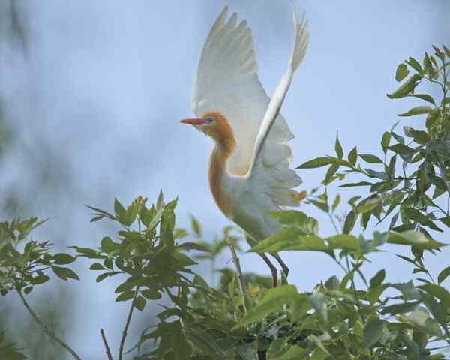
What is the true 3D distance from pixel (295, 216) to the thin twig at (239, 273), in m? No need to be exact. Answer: 0.6
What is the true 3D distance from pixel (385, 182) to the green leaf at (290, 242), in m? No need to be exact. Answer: 0.7
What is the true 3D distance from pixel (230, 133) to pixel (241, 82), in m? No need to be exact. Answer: 0.2
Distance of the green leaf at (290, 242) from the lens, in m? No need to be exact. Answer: 2.0
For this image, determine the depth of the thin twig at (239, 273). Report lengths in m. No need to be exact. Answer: 2.7
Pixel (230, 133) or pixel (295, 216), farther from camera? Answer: pixel (230, 133)
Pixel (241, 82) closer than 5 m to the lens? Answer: Yes
